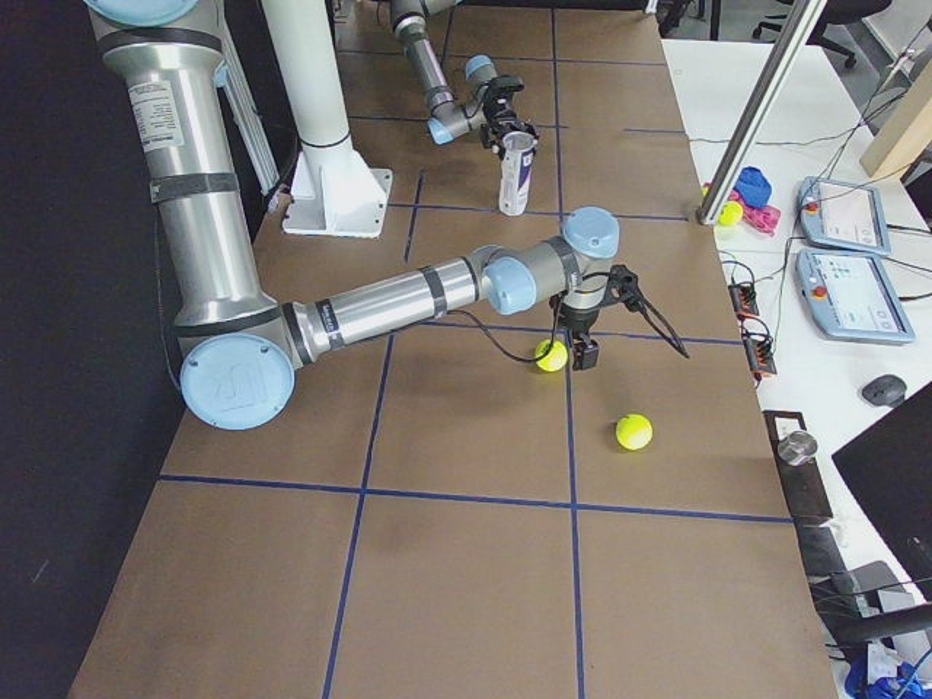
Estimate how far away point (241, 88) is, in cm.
120.9
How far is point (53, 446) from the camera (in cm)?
86.8
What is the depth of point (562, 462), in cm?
105.5
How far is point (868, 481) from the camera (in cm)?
93.6
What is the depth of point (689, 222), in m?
1.443
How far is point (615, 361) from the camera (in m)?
1.191
